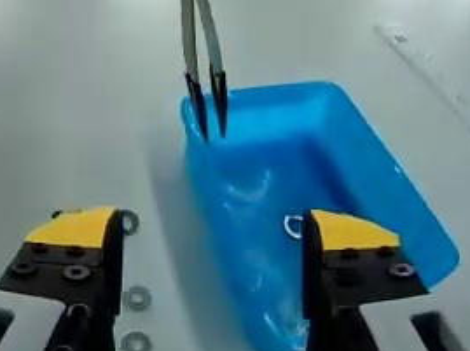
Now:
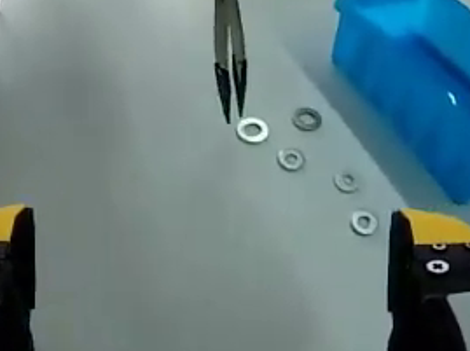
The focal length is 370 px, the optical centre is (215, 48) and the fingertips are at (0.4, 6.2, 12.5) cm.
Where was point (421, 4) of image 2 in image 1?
[316, 105]
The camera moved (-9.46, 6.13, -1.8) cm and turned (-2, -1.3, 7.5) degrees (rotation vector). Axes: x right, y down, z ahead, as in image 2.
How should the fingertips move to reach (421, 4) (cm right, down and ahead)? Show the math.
Match in image 1: (316, 105)
Lens distortion: too large to triangulate
Estimated depth ≈ 29.1 cm
Right of the camera ≈ 18.4 cm
Down from the camera ≈ -3.9 cm
From the fingertips = (right, down, depth) - fingertips = (18.4, -3.9, 29.1) - (0.4, 6.2, 12.5) = (18.0, -10.1, 16.6) cm
Would closing now pinch that exact spot? no
